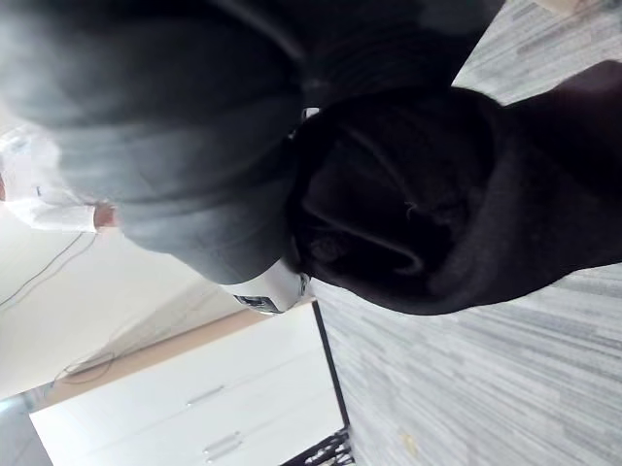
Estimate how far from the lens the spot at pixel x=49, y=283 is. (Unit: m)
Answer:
1.72
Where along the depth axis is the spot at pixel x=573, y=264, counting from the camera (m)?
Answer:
0.10
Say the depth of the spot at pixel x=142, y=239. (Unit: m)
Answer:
0.06
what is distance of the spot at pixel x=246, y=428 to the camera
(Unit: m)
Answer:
2.04
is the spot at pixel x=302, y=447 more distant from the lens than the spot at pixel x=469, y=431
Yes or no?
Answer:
Yes
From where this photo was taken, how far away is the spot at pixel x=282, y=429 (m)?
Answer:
2.18
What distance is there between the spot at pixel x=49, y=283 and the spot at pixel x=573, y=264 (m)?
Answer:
2.27
